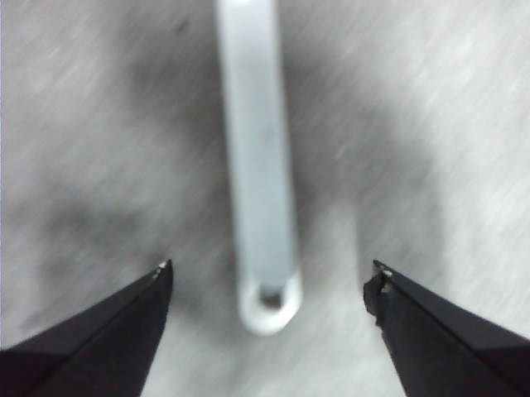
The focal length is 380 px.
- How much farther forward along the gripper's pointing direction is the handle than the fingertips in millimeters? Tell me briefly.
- Looks like 24mm.
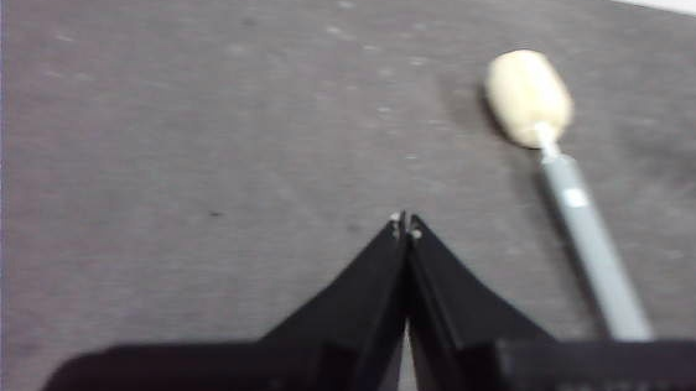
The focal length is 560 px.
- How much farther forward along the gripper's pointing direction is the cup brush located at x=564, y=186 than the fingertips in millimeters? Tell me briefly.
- Looks like 211mm.
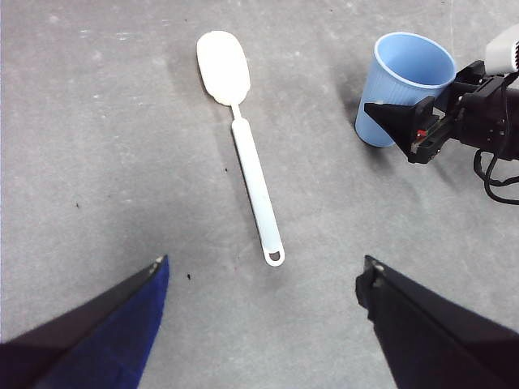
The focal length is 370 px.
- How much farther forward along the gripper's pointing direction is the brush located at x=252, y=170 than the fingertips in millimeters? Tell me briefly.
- Looks like 251mm.
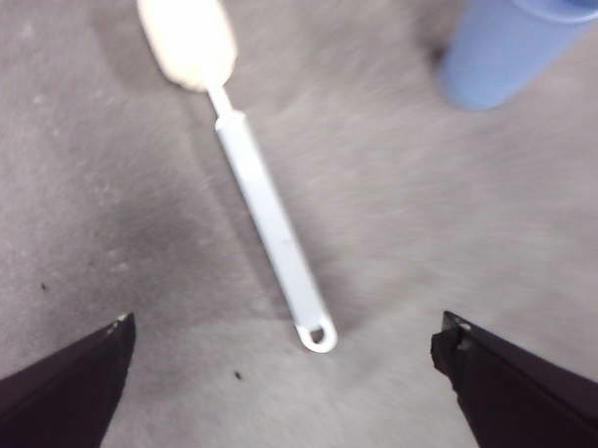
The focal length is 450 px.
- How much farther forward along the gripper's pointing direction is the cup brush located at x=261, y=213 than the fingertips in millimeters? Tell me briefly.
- Looks like 161mm.
